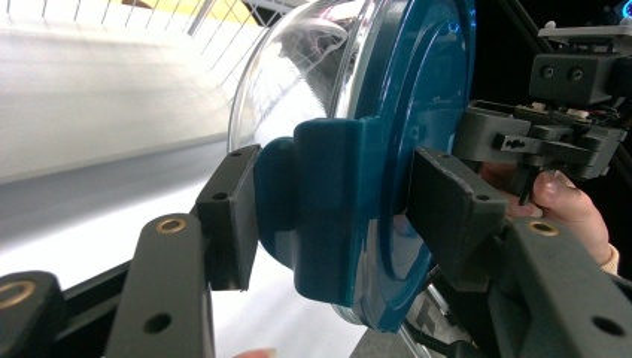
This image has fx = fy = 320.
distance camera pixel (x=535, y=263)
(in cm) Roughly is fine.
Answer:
6
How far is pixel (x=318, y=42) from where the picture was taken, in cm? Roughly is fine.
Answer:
13
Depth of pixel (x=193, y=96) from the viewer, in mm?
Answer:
380
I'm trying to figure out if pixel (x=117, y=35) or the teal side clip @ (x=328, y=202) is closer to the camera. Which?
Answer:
teal side clip @ (x=328, y=202)
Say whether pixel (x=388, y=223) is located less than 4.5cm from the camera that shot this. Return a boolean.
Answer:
False
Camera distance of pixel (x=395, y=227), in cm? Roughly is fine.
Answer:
12
